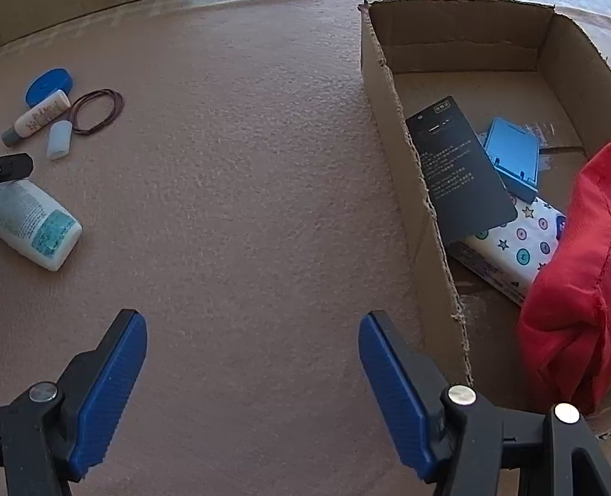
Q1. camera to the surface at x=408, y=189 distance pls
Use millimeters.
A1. Approximately 183 millimeters

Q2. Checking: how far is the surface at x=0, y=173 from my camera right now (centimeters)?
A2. Approximately 19.6 centimeters

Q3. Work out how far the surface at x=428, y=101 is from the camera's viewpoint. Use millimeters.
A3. Approximately 247 millimeters

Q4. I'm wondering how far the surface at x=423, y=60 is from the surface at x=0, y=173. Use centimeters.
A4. Approximately 30.9 centimeters

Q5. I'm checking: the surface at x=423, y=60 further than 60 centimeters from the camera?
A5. No

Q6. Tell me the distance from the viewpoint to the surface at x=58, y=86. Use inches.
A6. Approximately 11.0 inches

